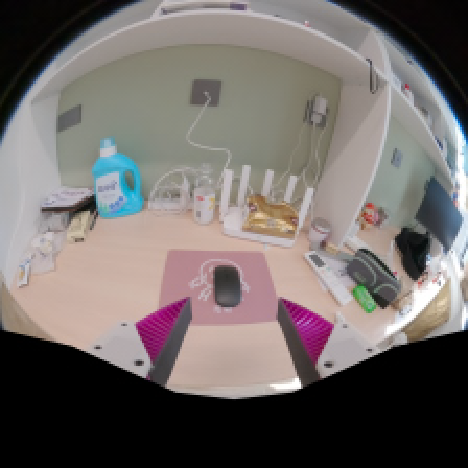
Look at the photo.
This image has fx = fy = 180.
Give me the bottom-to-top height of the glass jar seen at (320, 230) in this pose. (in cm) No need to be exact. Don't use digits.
seven centimetres
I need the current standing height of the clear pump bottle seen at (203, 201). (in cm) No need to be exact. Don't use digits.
seventeen centimetres
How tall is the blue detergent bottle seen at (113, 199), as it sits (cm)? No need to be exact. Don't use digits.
twenty-five centimetres
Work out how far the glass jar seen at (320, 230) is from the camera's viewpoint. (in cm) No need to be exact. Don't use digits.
fifty-four centimetres
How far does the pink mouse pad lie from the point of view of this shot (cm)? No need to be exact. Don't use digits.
forty-two centimetres
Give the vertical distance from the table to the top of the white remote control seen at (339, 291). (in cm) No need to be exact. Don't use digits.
two centimetres
